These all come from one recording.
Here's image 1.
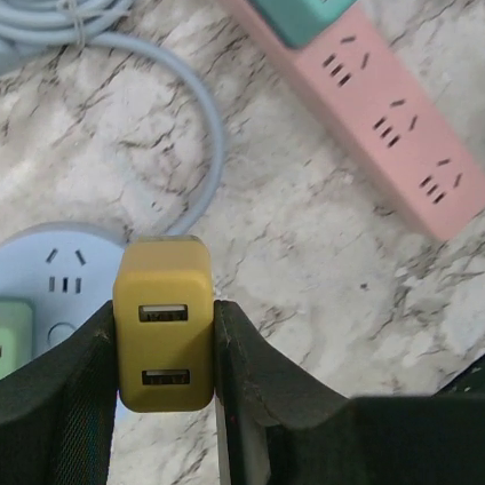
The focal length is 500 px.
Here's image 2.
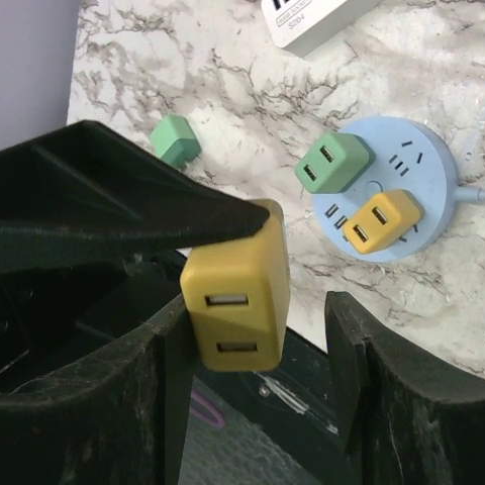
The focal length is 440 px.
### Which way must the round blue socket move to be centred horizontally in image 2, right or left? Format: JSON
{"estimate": "left"}

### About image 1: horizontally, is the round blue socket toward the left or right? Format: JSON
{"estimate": "left"}

